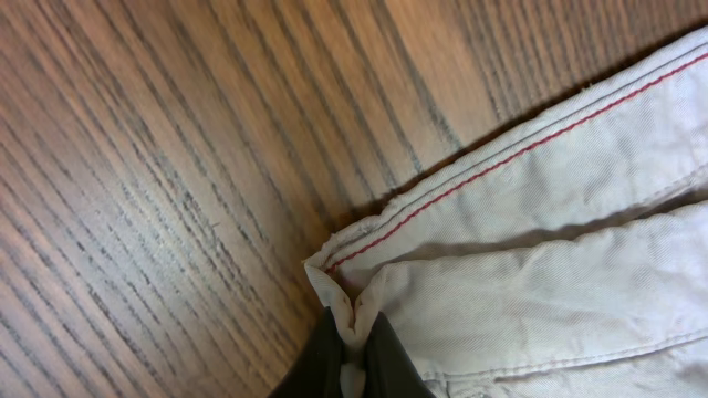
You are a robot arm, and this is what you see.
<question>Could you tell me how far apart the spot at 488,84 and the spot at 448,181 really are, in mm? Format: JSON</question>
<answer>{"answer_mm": 28}</answer>
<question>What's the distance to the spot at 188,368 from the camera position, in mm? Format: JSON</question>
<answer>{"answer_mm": 105}</answer>
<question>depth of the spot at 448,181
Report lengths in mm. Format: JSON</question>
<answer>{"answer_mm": 99}</answer>
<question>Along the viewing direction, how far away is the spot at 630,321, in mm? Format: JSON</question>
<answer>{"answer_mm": 115}</answer>
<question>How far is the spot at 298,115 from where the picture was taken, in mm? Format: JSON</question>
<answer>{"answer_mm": 92}</answer>
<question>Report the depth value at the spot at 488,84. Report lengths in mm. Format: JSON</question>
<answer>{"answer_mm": 95}</answer>
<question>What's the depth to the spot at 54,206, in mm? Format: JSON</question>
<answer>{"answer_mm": 91}</answer>
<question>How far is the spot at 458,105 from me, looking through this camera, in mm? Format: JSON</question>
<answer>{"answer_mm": 96}</answer>
